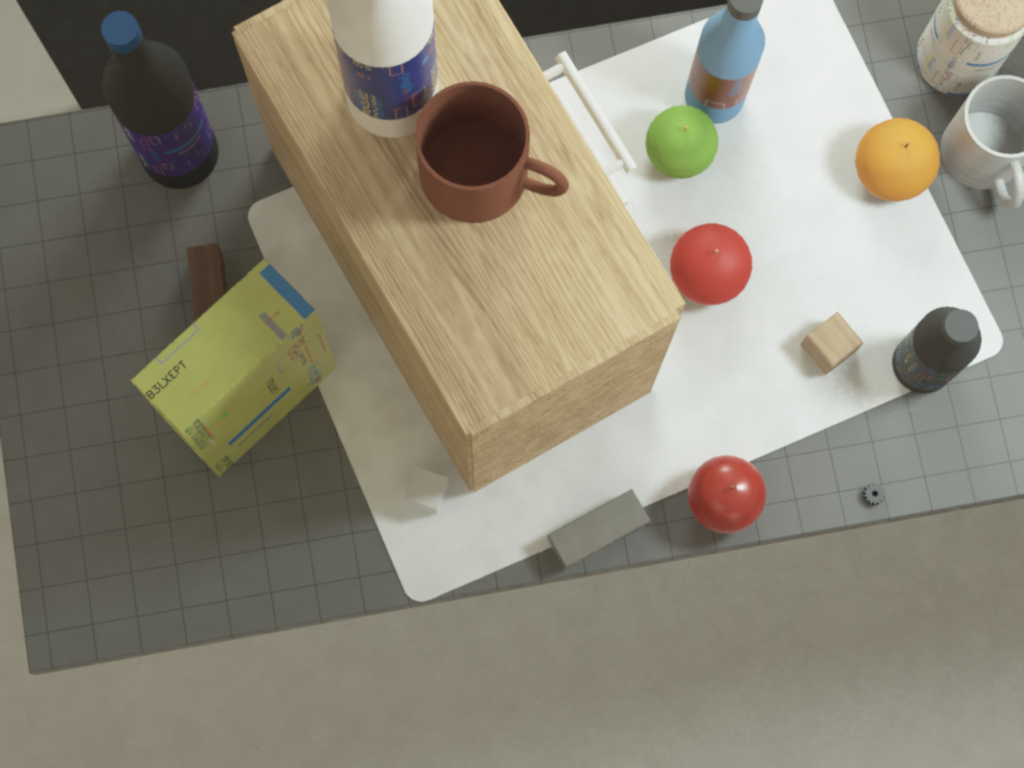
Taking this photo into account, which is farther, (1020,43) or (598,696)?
(598,696)

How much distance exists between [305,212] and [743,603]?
1.006 metres

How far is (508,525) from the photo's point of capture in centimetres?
172.0

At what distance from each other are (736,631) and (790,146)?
2.956 ft

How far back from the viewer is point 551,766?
2.458 m

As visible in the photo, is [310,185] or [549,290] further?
[310,185]

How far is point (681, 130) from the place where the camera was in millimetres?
1737

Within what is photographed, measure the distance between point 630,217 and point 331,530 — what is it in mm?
441

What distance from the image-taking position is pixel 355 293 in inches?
69.35

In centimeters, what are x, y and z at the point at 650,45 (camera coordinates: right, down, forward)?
(13.8, -33.7, 182.5)

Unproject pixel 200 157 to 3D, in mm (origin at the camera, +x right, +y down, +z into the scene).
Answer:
(-295, -215, 1738)

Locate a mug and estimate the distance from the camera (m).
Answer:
(996, 131), 1.807 m

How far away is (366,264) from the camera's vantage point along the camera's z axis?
148.1 cm

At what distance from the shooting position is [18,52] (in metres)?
2.667

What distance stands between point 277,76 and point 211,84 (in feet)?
3.771

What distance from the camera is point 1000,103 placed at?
1.783 metres

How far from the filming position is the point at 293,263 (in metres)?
1.772

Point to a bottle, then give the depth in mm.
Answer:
[157, 106], 1596 mm

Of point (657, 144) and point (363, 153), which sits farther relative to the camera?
point (657, 144)
